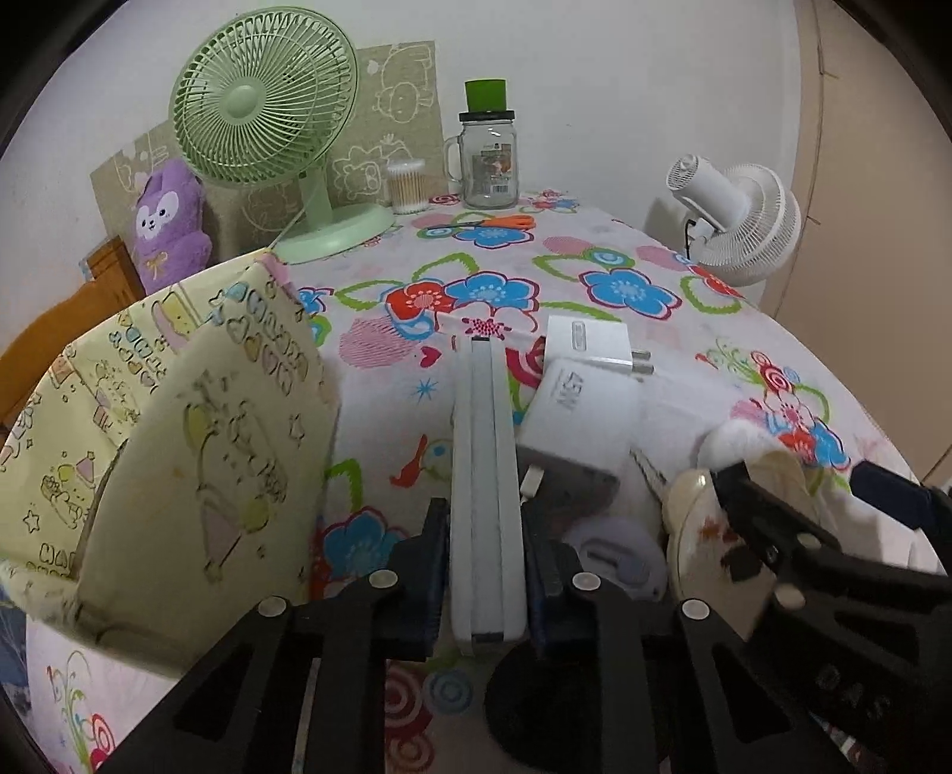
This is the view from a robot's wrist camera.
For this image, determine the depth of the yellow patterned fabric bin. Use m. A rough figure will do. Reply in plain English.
Judging by eye, the yellow patterned fabric bin is 0.07m from the camera.

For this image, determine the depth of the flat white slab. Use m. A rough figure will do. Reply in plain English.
Judging by eye, the flat white slab is 0.12m from the camera.

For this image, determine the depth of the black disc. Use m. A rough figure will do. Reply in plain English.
Judging by eye, the black disc is 0.09m from the camera.

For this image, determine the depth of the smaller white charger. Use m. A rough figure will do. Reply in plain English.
Judging by eye, the smaller white charger is 0.18m from the camera.

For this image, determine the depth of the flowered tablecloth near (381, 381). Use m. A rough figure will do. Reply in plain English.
Judging by eye, the flowered tablecloth is 0.21m from the camera.

